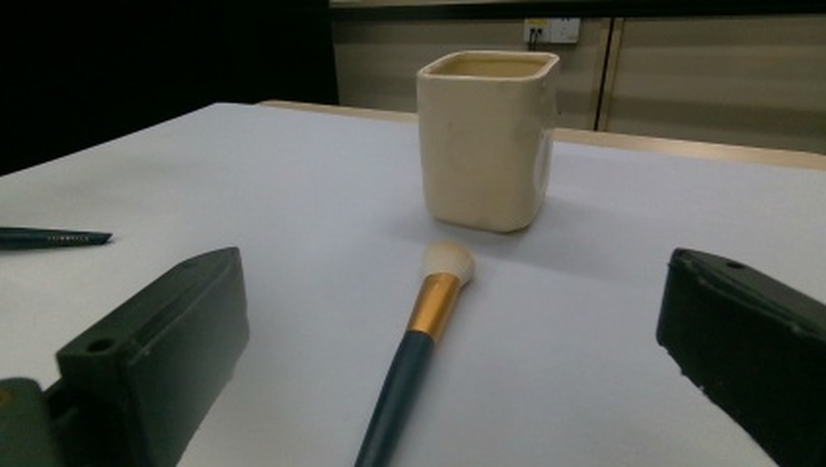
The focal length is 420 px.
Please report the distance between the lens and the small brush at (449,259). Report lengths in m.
0.250 meters.

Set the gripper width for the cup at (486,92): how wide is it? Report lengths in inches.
Around 3.4 inches, I'd say.

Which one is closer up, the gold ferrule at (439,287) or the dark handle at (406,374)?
The dark handle is in front.

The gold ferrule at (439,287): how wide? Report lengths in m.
Maybe 0.019 meters.

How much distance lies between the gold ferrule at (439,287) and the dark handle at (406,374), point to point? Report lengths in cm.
Best guess: 5.9 centimeters.

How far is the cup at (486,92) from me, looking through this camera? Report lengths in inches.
I'd estimate 9.7 inches.

